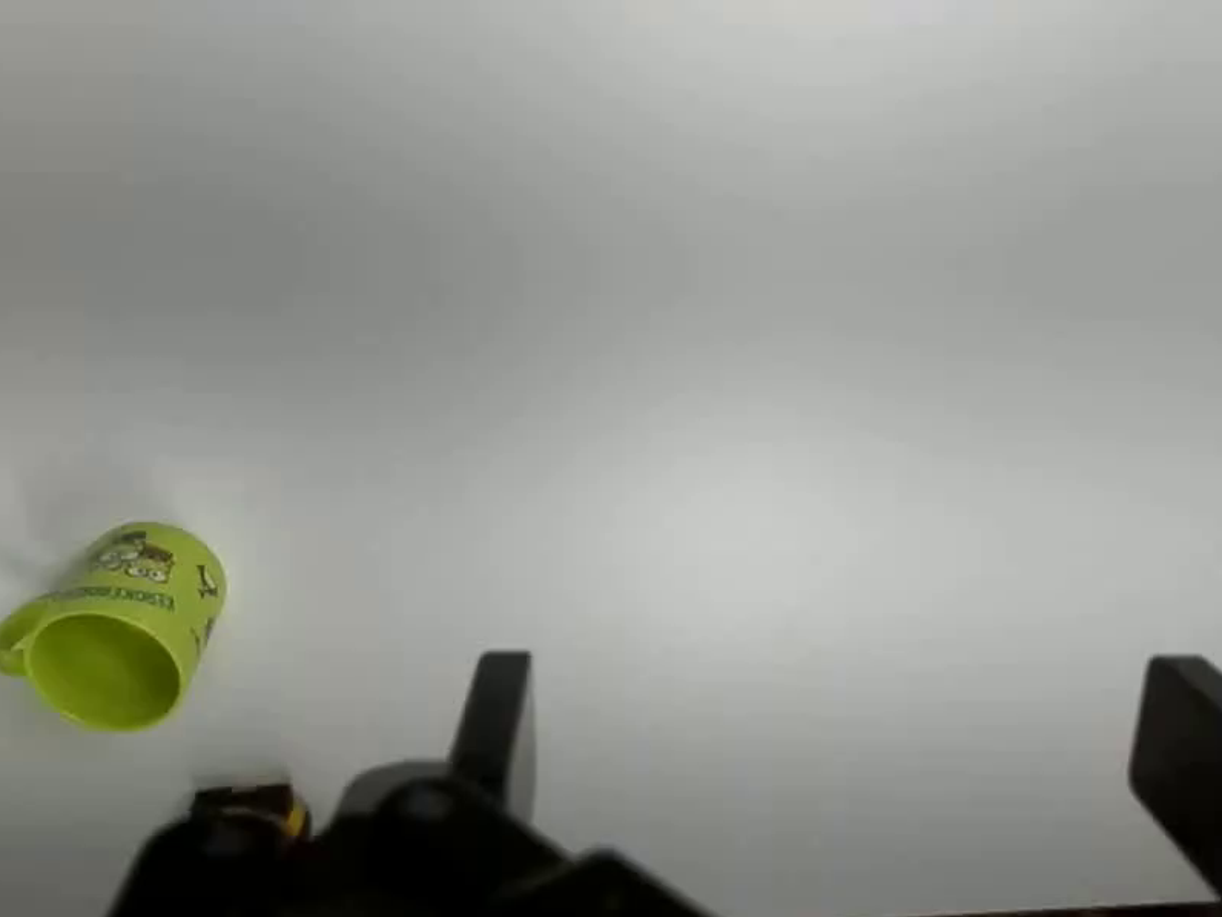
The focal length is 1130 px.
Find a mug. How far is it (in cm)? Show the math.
Pixel: (172, 590)
Edge pixels: (54, 710), (186, 530)
Apparent size = √((186 - 54)² + (710 - 530)²) = 223 px
True size ≈ 12.5 cm
Depth = focal length · true size / apparent size = 1130 · 12.5 / 223 = 63.3 cm
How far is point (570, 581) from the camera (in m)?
0.719
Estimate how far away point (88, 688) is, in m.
0.659
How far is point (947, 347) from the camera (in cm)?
64.7
